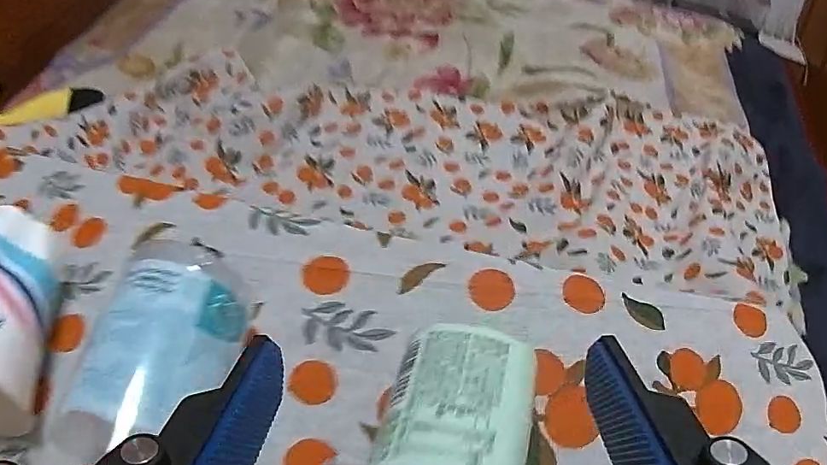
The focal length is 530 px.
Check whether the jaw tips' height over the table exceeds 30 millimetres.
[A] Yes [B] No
A
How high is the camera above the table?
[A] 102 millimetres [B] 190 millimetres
B
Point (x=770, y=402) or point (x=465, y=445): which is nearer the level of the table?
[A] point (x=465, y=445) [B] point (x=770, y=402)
B
